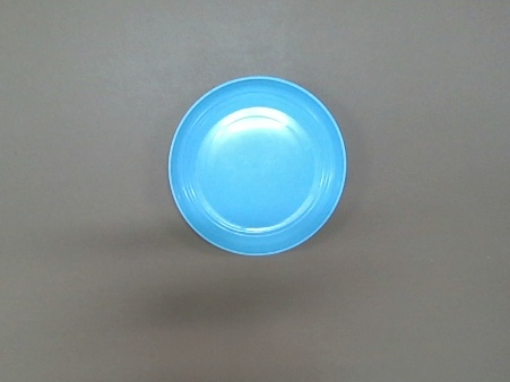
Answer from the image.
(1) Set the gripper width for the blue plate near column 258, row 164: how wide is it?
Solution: 19.7 cm
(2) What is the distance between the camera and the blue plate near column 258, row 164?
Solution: 50.5 cm
